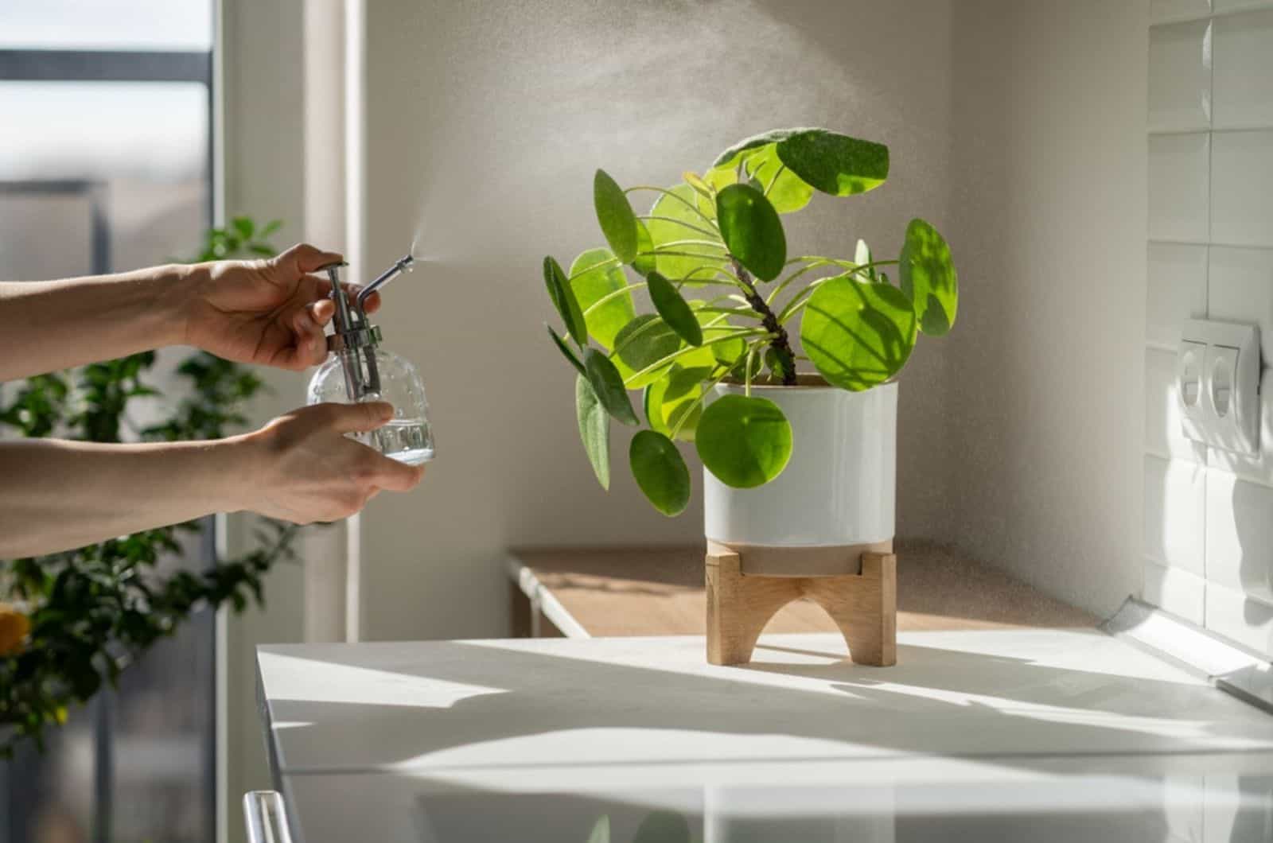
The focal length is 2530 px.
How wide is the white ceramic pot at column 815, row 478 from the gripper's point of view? Approx. 0.16 meters.
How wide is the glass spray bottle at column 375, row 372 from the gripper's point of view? Approx. 0.08 meters.
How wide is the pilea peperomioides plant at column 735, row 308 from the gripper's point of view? Approx. 0.28 meters.
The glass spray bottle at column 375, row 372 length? Approx. 0.15 meters.
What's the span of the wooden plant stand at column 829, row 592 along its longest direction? Approx. 0.14 meters.
